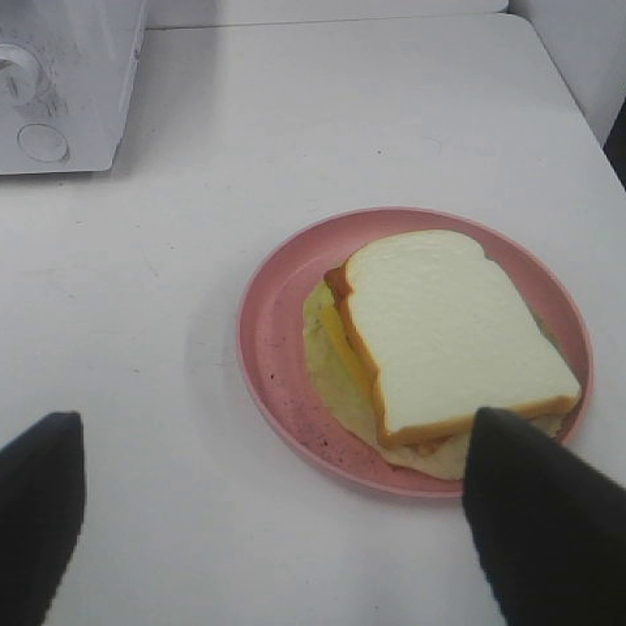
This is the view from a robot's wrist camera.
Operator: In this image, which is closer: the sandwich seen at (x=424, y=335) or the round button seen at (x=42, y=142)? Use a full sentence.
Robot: Out of the sandwich seen at (x=424, y=335) and the round button seen at (x=42, y=142), closest to the camera is the sandwich.
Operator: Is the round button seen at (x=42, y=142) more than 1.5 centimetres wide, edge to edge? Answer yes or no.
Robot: Yes.
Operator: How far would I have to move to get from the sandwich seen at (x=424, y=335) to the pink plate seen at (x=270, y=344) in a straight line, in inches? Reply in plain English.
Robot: Straight-line distance, the sandwich seen at (x=424, y=335) to the pink plate seen at (x=270, y=344): 4.0 inches.
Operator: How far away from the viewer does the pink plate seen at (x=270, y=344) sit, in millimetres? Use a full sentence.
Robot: Looking through the camera, the pink plate seen at (x=270, y=344) is about 415 millimetres away.
